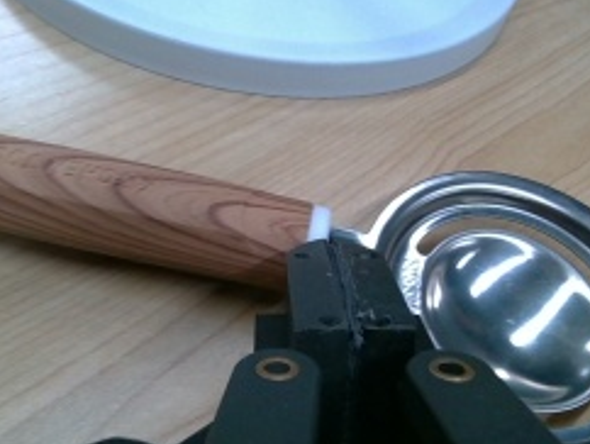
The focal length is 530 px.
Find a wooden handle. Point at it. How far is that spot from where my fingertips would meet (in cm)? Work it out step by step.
Where the fingertips would meet: at (325, 287), depth ≈ 11.2 cm
Wooden handle: at (135, 211), depth ≈ 10.5 cm
Ahead = object depth − fingertip depth = 10.5 − 11.2 = -0.7 cm
Right of the fingertips ≈ -3.8 cm
Down from the fingertips ≈ -1.5 cm
Total distance = √(ahead² + right² + down²) = √((-0.7)² + (-3.8)² + (-1.5)²) = 4.1 cm
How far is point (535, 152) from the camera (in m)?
0.16
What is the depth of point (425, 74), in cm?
16.8
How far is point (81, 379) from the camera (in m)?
0.10
